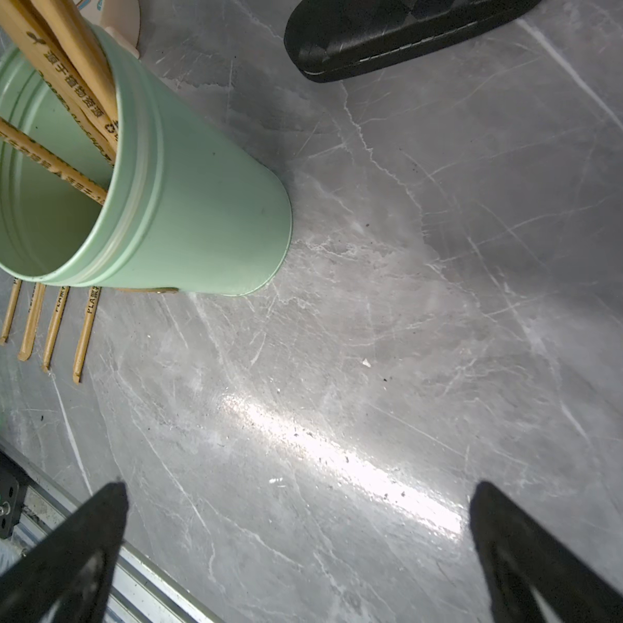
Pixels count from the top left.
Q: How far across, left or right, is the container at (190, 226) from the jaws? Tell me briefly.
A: Something like 47 mm to the left.
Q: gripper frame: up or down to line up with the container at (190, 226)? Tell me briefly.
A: Move up.
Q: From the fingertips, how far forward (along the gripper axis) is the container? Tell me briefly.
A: The container is 103 mm ahead.
